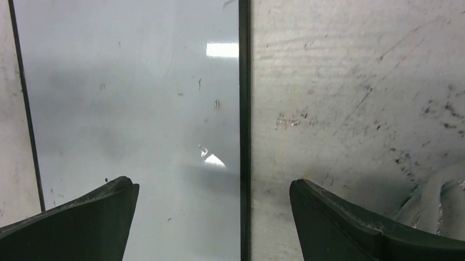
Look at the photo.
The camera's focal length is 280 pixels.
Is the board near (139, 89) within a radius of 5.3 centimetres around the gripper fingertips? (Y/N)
N
